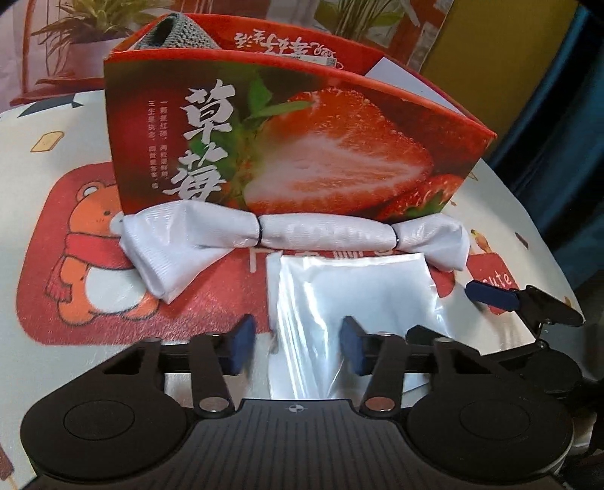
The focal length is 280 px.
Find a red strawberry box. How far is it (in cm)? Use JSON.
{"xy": [240, 126], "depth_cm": 14.5}
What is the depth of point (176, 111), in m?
0.12
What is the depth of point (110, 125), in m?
0.12
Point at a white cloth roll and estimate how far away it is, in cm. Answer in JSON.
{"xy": [296, 230], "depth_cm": 19.5}
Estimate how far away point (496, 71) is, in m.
0.45
